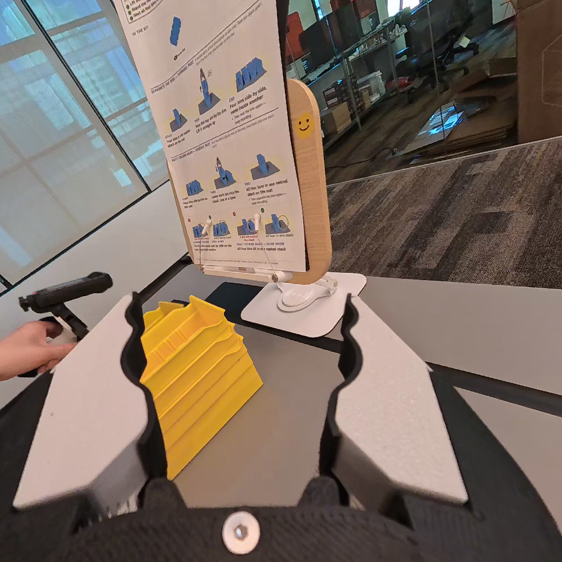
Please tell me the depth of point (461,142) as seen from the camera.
2.56 m
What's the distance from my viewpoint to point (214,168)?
0.48 m
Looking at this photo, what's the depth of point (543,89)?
2.13 m
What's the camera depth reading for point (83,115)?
2.76 m
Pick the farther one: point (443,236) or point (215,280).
point (443,236)
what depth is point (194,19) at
0.43 m
